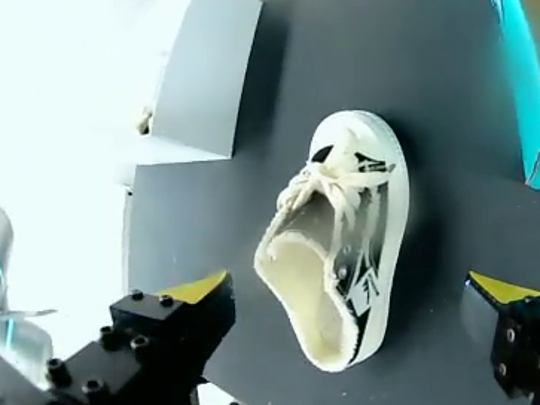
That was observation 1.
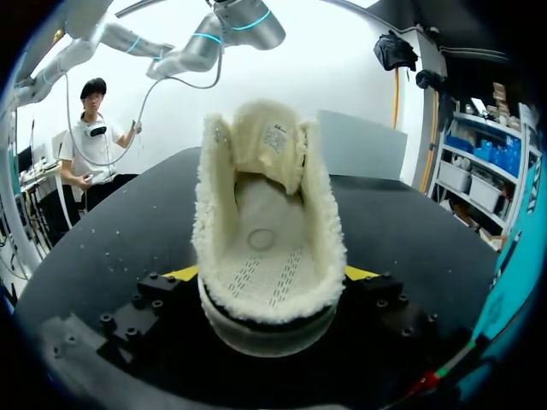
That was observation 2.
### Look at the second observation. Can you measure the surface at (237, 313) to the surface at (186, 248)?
98 millimeters

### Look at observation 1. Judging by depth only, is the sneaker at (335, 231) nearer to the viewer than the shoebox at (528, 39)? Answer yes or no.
no

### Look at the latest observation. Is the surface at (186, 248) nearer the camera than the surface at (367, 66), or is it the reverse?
the surface at (186, 248)

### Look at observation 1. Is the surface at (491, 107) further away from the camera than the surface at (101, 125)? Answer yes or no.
no

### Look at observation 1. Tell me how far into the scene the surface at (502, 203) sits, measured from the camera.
218 millimeters

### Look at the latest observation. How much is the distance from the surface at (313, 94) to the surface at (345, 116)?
935 millimeters

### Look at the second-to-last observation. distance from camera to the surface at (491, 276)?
219 millimeters

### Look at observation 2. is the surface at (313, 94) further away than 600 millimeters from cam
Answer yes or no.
yes

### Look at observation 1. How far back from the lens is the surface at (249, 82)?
469 millimeters

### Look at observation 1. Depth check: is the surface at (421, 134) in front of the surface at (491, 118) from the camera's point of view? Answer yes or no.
no

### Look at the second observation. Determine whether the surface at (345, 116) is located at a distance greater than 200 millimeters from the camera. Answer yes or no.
yes

